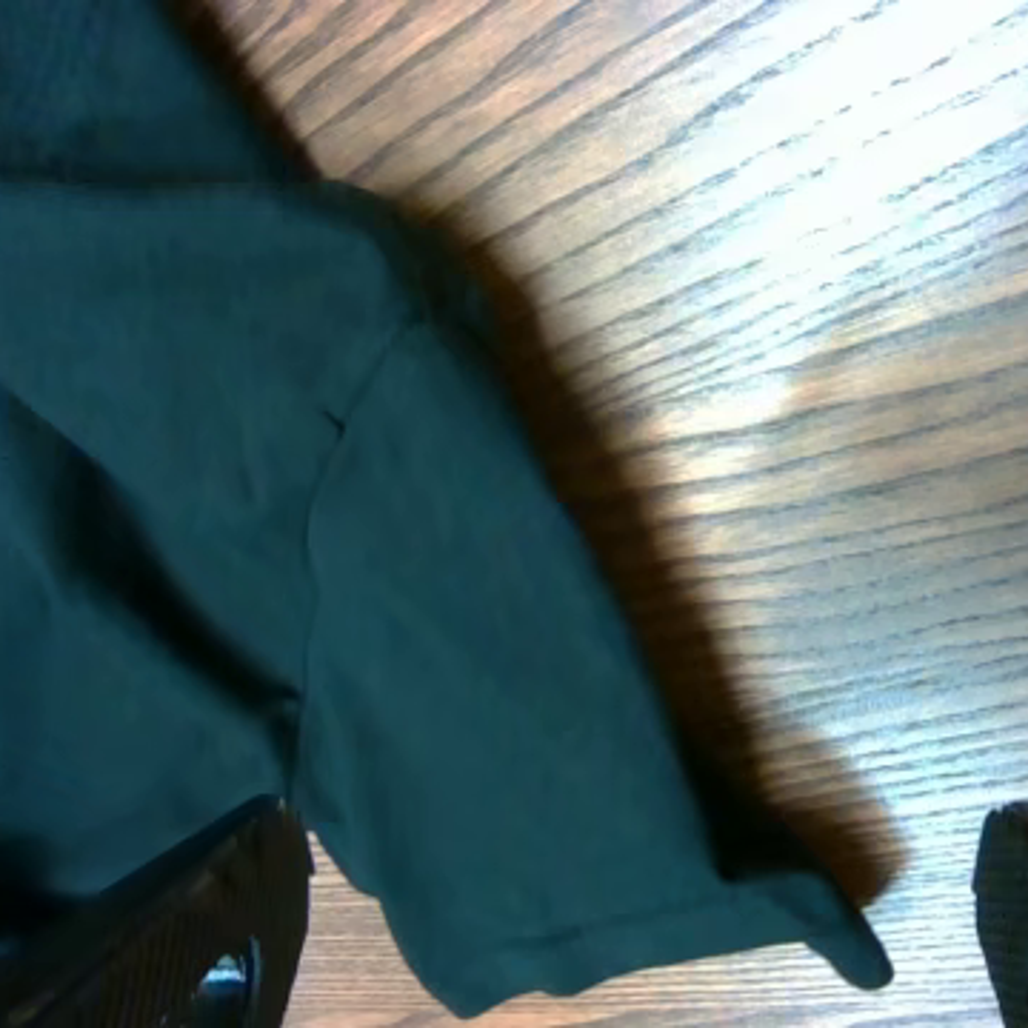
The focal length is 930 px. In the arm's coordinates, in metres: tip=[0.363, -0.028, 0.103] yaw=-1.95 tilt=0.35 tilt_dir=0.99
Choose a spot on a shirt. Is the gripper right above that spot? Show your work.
Shirt: pixel (81, 515)
Spot straight below the gripper: (826, 499)
Gap right in the picture ≈ -0.199 m
Gap up in the picture ≈ -0.024 m
Picture right, in the arm's axes = (cos(yaw), sin(yaw)) = (cos(-1.95), sin(-1.95)) = (-0.370, -0.929)
Picture up, in the arm's axes = (-sin(yaw), cos(yaw)) = (0.929, -0.370)
Move = gap right · picture right + gap up · picture up = -0.199 · (-0.370, -0.929) + (-0.024) · (0.929, -0.370) = (0.051, 0.194) m
New position = tip + move = (0.363, -0.028) + (0.051, 0.194) = (0.414, 0.166) m
Distance to move = √(0.051² + 0.194²) = 0.201 m
Lined up (within 0.02 m)? 0.201 ≥ 0.02, so no
